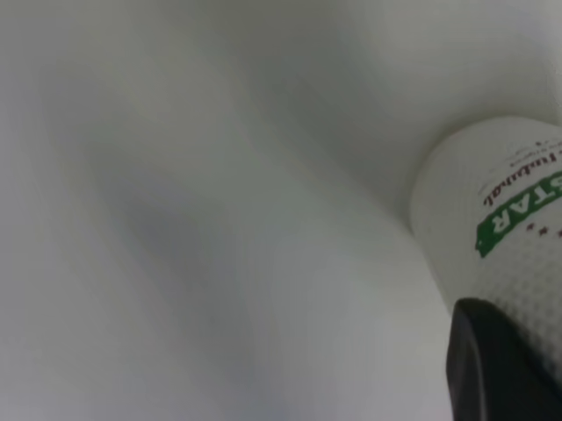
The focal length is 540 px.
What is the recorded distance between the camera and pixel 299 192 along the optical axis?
21.8 cm

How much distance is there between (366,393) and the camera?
25.8 cm

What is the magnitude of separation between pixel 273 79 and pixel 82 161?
81mm

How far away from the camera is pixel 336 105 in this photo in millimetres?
204

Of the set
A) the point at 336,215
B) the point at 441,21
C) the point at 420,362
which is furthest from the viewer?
the point at 420,362

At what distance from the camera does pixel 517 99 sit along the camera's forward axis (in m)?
0.20

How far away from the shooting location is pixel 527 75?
7.90 inches

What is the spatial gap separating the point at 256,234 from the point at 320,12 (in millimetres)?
90

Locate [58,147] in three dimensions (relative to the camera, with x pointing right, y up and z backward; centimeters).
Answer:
(-8.8, 2.7, -21.0)

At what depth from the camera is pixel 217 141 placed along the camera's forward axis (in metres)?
0.21

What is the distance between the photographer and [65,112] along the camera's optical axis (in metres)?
0.20

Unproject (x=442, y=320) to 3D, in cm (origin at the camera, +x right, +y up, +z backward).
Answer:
(6.9, -4.7, -24.2)

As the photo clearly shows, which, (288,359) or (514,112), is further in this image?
(288,359)

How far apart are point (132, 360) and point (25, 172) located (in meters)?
0.10

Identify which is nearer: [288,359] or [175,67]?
[175,67]

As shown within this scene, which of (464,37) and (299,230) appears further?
(299,230)

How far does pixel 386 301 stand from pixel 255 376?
0.07m

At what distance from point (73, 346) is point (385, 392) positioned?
14.6cm

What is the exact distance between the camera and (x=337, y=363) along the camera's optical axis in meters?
0.25

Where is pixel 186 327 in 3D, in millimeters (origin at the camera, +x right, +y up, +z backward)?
(-45, -50, -242)

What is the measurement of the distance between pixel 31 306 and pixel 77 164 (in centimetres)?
7.1

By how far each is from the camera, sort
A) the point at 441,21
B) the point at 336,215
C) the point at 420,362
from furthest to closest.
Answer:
the point at 420,362 > the point at 336,215 > the point at 441,21

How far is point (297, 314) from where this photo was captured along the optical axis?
24.0 centimetres
